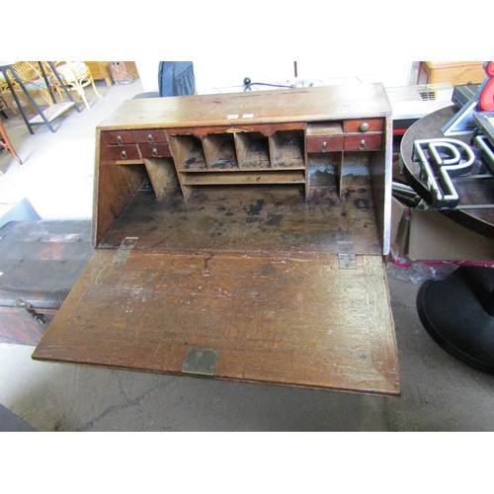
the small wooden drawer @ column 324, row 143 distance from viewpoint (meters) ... 1.23
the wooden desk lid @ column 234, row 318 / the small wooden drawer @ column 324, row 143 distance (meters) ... 0.57
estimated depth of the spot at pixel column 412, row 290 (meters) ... 1.80
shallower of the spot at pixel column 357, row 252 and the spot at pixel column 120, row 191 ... spot at pixel column 357, row 252
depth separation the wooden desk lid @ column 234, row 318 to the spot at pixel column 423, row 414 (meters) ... 0.32
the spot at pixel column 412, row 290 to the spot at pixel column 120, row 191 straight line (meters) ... 1.26
